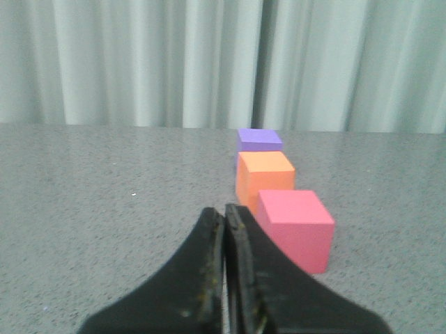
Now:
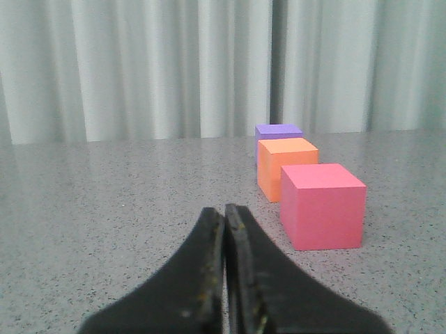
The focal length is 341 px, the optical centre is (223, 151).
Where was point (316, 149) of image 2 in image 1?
[292, 168]
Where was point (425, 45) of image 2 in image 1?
[409, 52]
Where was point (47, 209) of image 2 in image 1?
[27, 211]
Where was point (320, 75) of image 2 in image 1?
[306, 73]
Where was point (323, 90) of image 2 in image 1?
[306, 88]
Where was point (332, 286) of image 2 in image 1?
hidden
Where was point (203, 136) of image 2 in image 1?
[185, 125]
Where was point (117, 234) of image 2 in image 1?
[97, 247]
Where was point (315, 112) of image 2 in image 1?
[297, 109]
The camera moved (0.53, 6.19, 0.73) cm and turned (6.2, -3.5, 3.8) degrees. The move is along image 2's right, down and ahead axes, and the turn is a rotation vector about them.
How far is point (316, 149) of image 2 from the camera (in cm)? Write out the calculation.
In image 1: (292, 168)
Lens distortion: small
Without the rotation = (292, 168) rotated by (-6.2, 3.5, -3.8) degrees = (317, 200)
Shift in y = 200 − 149 = 51 px
Pixels from centre = 200 − 151 = 49 px
Depth = (focal length × move down − pixels from centre × move ahead) ÷ shift = (341 × 6.19 − 49 × 0.73) ÷ 51 = (2110.79 − 35.77) ÷ 51 = 2075.02 ÷ 51 = 40.7 cm
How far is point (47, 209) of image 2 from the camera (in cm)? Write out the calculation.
In image 1: (27, 211)
Lens distortion: small
Without the rotation = (27, 211) rotated by (-6.2, 3.5, -3.8) degrees = (55, 260)
Shift in y = 260 − 209 = 51 px
Pixels from centre = 260 − 151 = 109 px
Depth = (focal length × move down − pixels from centre × move ahead) ÷ shift = (341 × 6.19 − 109 × 0.73) ÷ 51 = (2110.79 − 79.57) ÷ 51 = 2031.22 ÷ 51 = 39.8 cm
